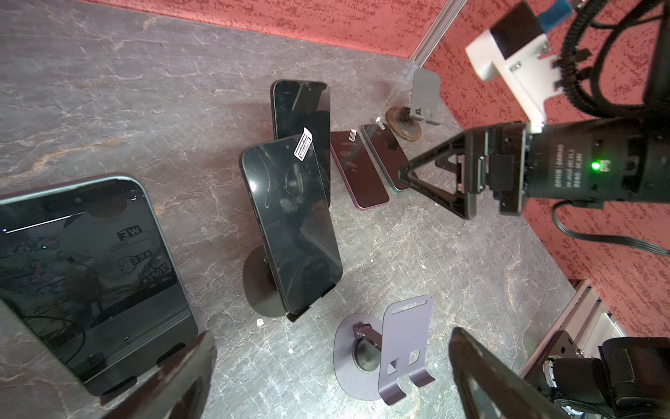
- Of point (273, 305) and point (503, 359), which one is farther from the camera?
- Looks like point (503, 359).
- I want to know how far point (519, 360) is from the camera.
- 37.0cm.
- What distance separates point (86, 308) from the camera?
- Somewhere near 14.2cm.
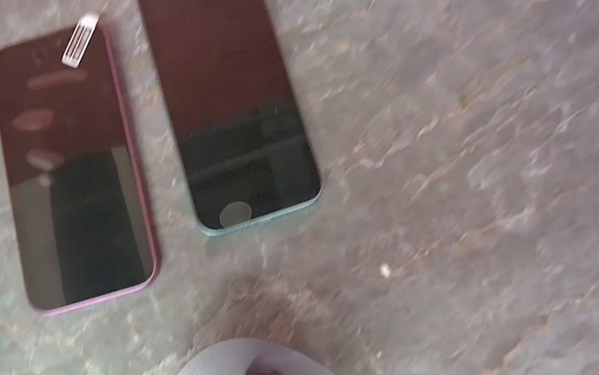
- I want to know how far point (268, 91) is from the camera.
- 23.9cm.
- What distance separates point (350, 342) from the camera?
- Somewhere near 21.9cm.
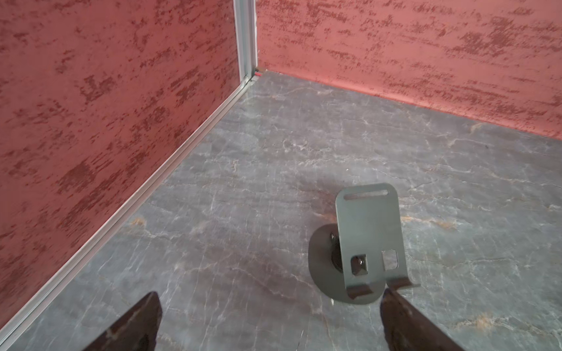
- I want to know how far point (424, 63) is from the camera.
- 42.6cm.
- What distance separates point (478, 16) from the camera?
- Somewhere near 35.9cm.
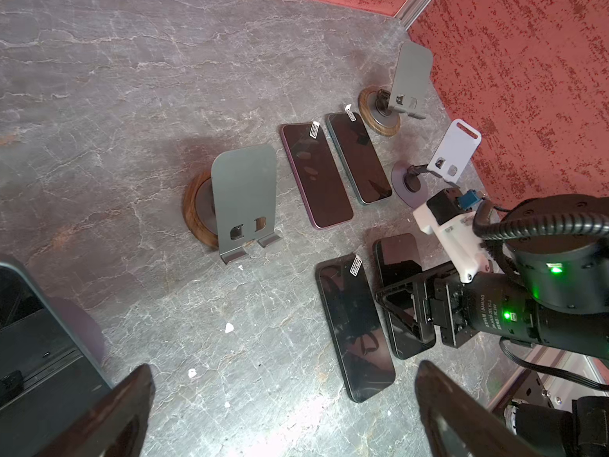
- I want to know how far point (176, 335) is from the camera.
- 24.0cm.
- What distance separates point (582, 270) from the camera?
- Somewhere near 18.1cm.
